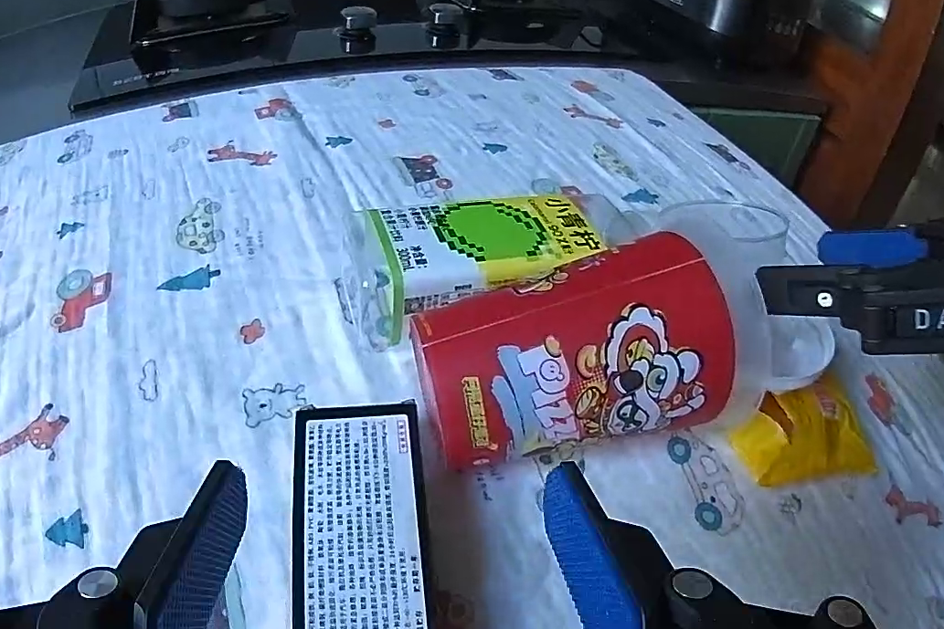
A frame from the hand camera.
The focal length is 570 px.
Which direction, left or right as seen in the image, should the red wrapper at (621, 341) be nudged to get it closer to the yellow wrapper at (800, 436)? Right
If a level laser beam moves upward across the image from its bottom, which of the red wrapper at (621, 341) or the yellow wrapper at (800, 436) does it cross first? The yellow wrapper
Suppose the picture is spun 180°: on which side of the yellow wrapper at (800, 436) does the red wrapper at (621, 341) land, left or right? Right
